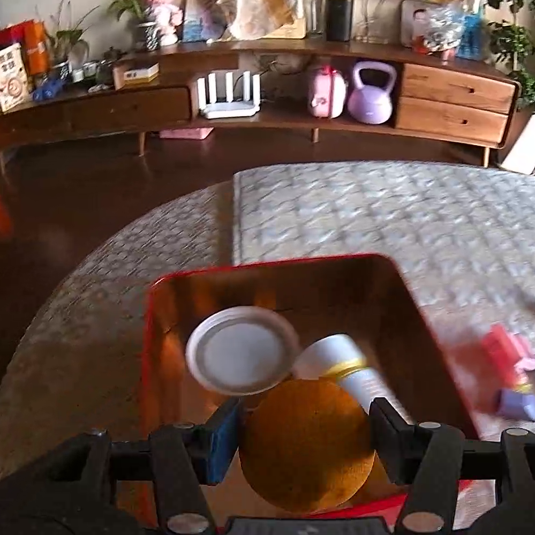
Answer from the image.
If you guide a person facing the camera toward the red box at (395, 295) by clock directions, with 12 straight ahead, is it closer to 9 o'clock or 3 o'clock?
9 o'clock

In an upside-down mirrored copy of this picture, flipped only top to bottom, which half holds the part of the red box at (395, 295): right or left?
right

